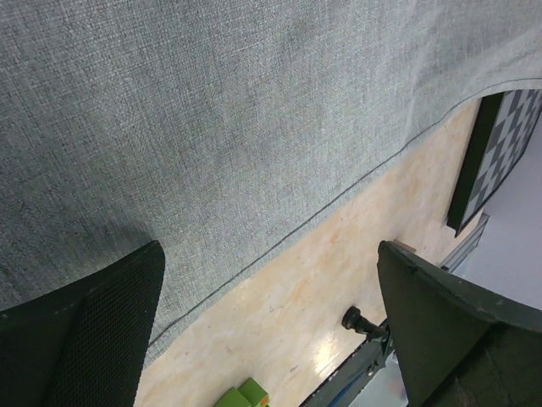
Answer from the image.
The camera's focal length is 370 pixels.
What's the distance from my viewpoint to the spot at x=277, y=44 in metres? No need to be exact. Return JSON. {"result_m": 0.16}
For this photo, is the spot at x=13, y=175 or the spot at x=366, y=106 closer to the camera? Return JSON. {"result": "spot at x=13, y=175"}
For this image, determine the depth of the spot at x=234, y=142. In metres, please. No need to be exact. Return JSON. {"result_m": 0.16}
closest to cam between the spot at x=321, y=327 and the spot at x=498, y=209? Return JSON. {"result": "spot at x=321, y=327"}
